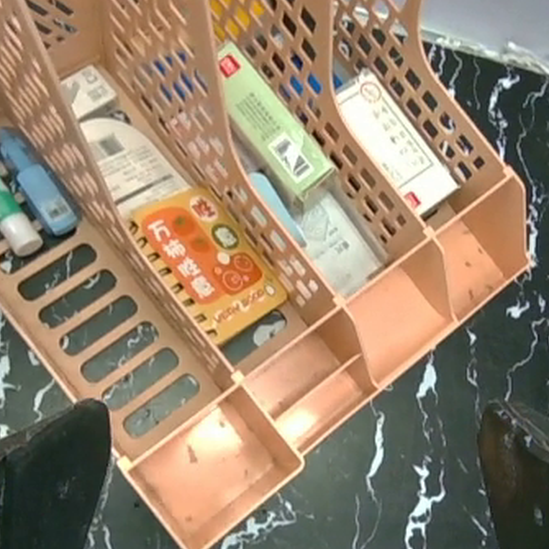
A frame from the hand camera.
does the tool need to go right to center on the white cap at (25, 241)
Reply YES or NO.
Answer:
NO
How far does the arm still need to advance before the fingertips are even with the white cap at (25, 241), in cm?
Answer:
Roughly 24.4 cm ahead of the tips.
